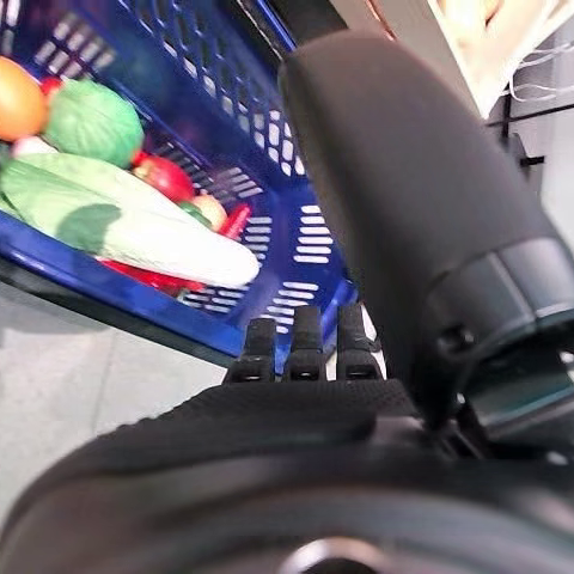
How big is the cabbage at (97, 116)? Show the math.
Real span ≈ 7.7 cm
Opposite edges: (87, 155), (105, 88)
Span in pixels = √((105 − 87)² + (155 − 88)²) = 69 px
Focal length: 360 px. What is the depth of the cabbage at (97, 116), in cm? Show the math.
Distance = focal length × real span ÷ span in pixels = 360 × 7.7 ÷ 69 = 40.2 cm
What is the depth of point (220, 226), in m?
0.560
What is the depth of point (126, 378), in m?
0.570
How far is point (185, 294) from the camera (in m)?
0.532
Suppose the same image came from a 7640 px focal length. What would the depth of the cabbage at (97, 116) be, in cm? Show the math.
Distance = focal length × real span ÷ span in pixels = 7640 × 7.7 ÷ 69 = 852.6 cm
